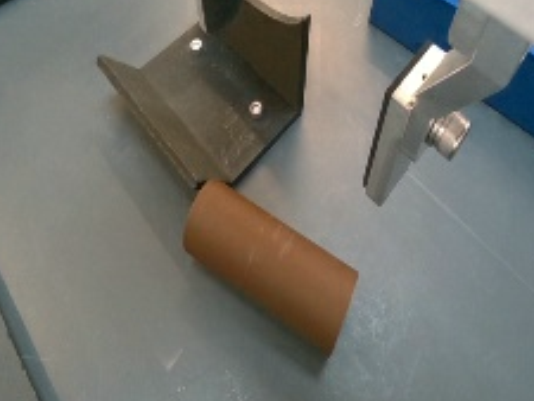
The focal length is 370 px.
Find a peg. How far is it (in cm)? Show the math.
Pixel: (269, 274)
Edge pixels: (193, 207), (345, 316)
Span in pixels = √((345 - 193)² + (316 - 207)²) = 187 px
Actual span ≈ 9.9 cm
Distance from the camera = focal length × actual span / span in pixels = 370 × 9.9 / 187 = 19.6 cm
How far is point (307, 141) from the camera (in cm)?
29.2
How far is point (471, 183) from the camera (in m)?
0.277
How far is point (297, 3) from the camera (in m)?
0.364
